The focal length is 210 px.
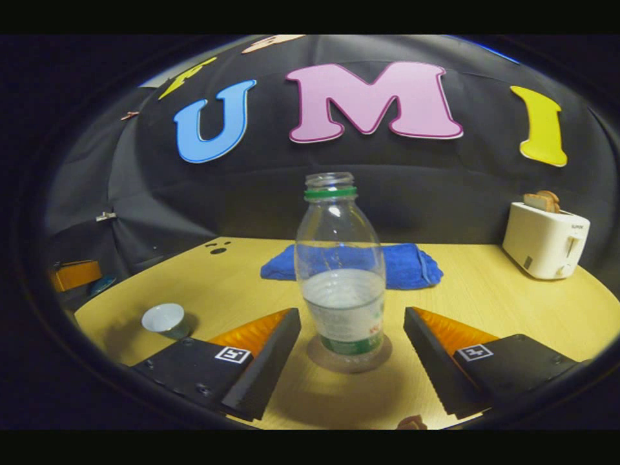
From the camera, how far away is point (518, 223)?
0.327 metres

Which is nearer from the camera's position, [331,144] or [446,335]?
[446,335]

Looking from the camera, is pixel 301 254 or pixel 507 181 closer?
pixel 301 254

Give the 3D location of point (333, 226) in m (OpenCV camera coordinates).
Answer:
(0.016, -0.005, 0.145)

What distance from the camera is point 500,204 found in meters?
0.405

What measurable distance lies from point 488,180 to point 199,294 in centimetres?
76.3

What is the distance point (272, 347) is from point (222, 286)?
14.75 inches

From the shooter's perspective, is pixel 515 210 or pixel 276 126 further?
pixel 276 126

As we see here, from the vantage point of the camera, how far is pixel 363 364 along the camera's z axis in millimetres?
181

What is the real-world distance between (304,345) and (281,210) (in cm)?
47.0

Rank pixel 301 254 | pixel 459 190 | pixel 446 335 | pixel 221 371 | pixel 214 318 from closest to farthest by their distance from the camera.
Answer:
pixel 221 371 < pixel 446 335 < pixel 301 254 < pixel 214 318 < pixel 459 190

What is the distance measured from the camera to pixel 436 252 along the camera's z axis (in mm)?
454

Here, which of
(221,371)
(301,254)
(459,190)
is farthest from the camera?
(459,190)

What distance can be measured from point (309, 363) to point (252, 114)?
659mm

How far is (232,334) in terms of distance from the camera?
0.104m

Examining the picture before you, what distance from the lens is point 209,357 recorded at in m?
0.071

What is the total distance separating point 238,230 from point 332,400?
65.0cm

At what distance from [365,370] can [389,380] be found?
0.030 m

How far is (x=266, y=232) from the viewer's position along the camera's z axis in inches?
26.85

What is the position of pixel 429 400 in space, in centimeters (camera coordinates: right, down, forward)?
(10.4, 17.7, 11.1)

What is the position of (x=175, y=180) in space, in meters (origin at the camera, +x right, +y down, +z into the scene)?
(-0.482, -0.218, 0.624)

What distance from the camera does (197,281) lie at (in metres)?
0.454

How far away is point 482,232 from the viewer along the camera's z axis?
0.458 meters
